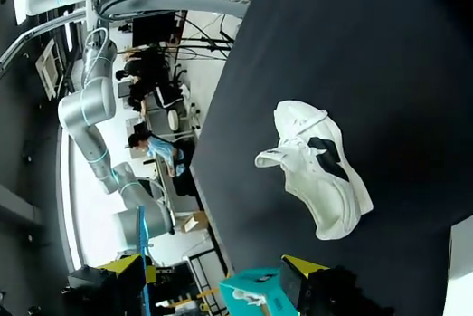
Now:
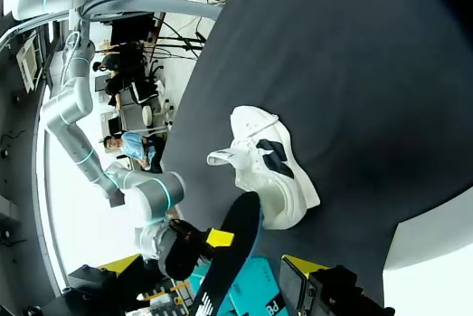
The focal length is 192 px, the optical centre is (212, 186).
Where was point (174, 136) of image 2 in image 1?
[205, 138]
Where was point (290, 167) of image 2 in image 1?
[344, 168]
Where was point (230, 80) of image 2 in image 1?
[267, 75]
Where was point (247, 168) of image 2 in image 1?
[298, 171]
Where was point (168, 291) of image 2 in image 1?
[194, 297]
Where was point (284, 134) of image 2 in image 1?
[335, 131]
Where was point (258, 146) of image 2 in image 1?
[309, 144]
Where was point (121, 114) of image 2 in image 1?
[147, 119]
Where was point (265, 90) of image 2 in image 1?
[309, 85]
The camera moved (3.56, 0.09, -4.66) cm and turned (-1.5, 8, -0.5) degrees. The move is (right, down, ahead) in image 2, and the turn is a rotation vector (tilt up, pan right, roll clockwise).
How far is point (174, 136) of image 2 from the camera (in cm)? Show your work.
Same point in image 1: (205, 138)
Lens distortion: small
With the camera's turn undone = (205, 138) rotated by (1.5, -8, 0.5) degrees = (178, 132)
Shift in x = 178 - 174 = 4 px, too small to triangulate
Depth by eye ≈ 91.3 cm
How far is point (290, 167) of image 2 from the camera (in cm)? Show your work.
Same point in image 1: (344, 168)
Lens distortion: too large to triangulate
Depth by eye ≈ 35.4 cm
